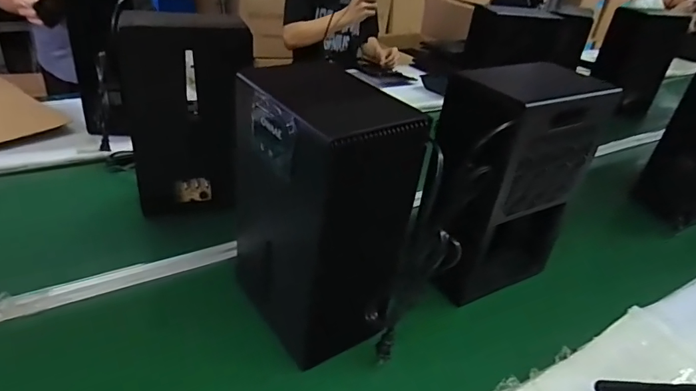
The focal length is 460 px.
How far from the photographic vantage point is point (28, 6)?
1.014m

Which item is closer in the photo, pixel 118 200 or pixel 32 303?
pixel 32 303

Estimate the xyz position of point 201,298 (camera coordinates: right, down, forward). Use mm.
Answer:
(-261, 182, 800)

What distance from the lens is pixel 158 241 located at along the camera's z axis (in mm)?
975

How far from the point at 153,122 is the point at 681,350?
892 mm

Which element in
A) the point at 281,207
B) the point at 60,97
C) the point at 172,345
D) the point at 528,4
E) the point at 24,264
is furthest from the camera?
the point at 528,4

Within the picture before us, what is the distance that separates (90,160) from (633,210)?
1.307 meters

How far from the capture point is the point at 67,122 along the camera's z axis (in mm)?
1076

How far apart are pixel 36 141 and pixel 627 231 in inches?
58.49

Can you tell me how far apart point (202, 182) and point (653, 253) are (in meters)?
1.155

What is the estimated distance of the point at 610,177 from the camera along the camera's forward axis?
121.7 centimetres

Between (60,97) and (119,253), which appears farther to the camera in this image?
(60,97)

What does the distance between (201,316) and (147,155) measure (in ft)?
0.985

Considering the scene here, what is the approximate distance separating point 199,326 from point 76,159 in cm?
47.0

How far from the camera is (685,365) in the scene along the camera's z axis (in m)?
0.674

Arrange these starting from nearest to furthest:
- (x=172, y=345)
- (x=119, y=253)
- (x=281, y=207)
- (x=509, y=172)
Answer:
(x=281, y=207) → (x=509, y=172) → (x=172, y=345) → (x=119, y=253)

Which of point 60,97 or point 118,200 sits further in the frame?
point 60,97

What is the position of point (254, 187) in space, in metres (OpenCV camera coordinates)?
(-0.120, -0.010, 0.580)

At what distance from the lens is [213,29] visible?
0.721 m

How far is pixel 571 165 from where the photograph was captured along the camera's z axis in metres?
0.699

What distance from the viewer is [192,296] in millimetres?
794

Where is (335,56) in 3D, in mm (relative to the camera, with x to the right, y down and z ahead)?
(-55, -585, 1934)

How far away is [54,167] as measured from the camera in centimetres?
91.1
